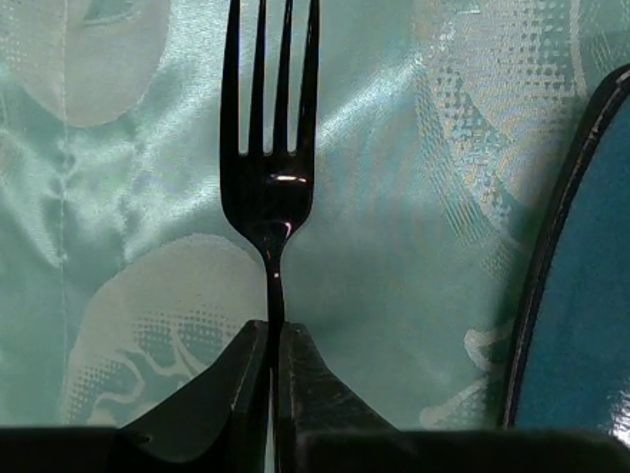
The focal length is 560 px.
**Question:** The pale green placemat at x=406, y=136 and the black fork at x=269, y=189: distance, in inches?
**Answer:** 1.4

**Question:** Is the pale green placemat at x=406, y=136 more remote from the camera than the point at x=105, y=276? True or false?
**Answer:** false

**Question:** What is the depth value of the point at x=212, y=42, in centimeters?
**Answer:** 16.0

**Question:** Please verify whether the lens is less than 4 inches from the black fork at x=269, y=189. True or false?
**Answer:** false

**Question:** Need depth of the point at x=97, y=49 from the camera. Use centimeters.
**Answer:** 17.2

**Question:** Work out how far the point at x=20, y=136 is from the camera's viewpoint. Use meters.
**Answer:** 0.185

